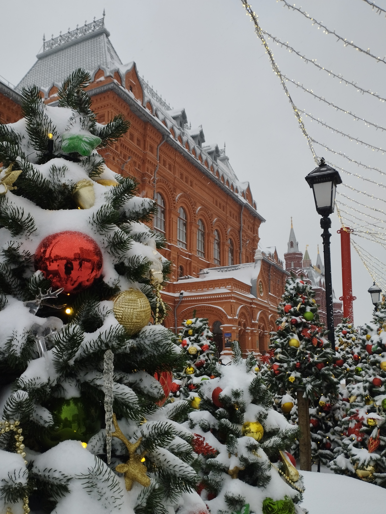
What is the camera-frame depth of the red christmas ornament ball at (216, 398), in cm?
251.4
